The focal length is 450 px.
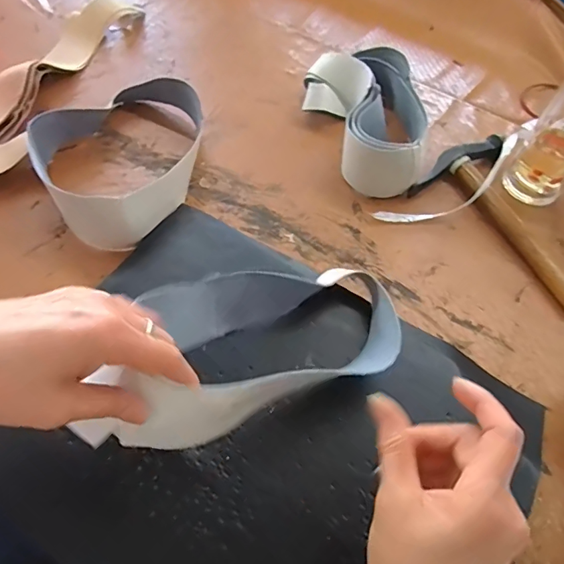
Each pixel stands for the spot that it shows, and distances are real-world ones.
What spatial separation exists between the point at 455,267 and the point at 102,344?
1.283 ft

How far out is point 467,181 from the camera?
1.805 ft

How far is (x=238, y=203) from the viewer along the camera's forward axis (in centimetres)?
52.6

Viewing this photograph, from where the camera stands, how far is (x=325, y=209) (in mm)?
529

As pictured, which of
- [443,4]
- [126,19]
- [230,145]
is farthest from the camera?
[443,4]

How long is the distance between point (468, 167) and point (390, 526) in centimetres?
43.8

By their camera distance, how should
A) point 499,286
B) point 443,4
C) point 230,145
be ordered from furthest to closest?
point 443,4, point 230,145, point 499,286

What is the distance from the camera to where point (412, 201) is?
539 millimetres

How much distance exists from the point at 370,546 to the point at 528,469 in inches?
7.75

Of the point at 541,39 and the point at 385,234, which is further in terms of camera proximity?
the point at 541,39

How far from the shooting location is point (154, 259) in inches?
18.17

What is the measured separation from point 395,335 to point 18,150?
1.498 feet

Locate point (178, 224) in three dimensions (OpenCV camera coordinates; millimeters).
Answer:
(-109, -61, 476)

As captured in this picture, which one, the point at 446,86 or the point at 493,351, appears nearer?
the point at 493,351

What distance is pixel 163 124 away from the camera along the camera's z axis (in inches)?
23.25

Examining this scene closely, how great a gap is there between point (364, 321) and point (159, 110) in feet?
1.277

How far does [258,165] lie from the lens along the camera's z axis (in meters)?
0.555

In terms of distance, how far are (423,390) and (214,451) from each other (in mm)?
190

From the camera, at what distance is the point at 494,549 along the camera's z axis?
0.734 ft

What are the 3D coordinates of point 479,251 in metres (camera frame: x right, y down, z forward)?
(0.221, -0.034, 0.508)

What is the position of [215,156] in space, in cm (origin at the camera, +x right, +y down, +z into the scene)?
(-8.2, -15.5, 55.8)

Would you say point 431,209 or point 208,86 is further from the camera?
point 208,86

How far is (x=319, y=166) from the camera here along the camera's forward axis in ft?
1.858
